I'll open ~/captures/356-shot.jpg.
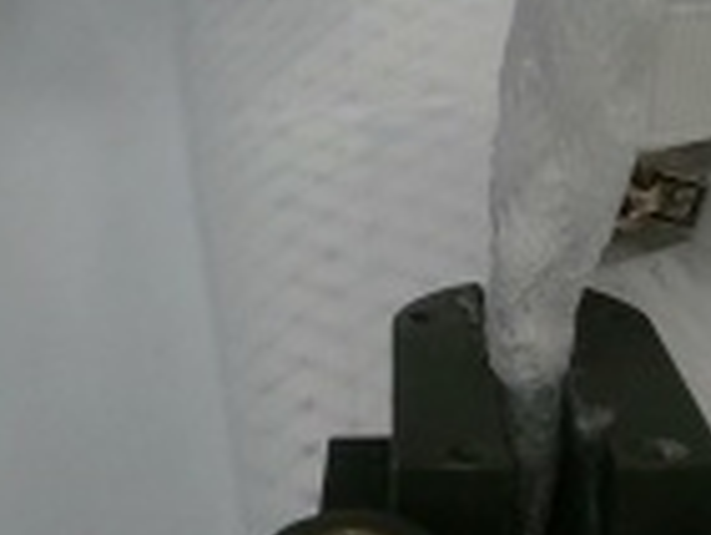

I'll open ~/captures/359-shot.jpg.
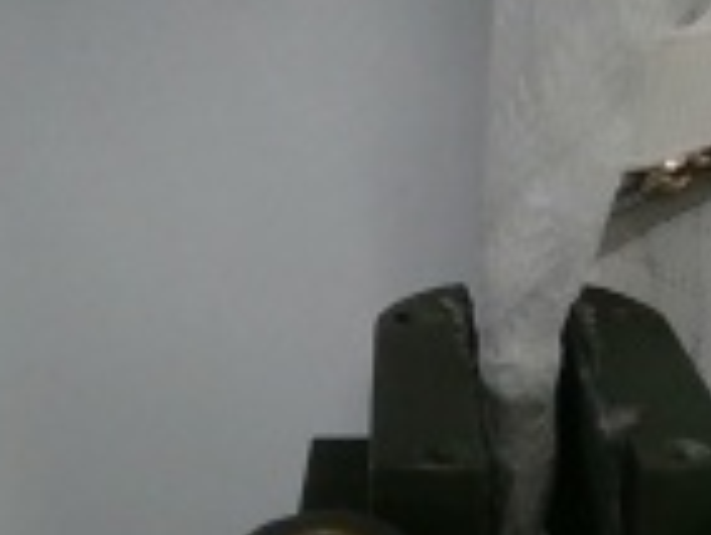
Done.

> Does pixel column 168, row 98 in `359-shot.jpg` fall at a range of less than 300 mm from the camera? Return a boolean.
true
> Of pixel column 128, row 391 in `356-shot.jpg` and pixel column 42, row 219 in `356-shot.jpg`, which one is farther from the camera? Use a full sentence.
Measured from the camera, the farther of pixel column 42, row 219 in `356-shot.jpg` and pixel column 128, row 391 in `356-shot.jpg` is pixel column 42, row 219 in `356-shot.jpg`.
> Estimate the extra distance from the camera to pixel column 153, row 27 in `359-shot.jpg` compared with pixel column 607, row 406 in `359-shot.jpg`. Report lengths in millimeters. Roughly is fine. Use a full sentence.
Taking pixel column 607, row 406 in `359-shot.jpg` as the reference, pixel column 153, row 27 in `359-shot.jpg` is farther away by 87 mm.
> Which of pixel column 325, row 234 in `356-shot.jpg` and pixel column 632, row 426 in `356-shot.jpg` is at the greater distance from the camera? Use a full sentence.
Between pixel column 632, row 426 in `356-shot.jpg` and pixel column 325, row 234 in `356-shot.jpg`, the one that lies farther from the camera is pixel column 325, row 234 in `356-shot.jpg`.
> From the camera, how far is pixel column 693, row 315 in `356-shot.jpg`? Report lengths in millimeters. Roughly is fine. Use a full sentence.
The camera's distance to pixel column 693, row 315 in `356-shot.jpg` comes out to 139 mm.
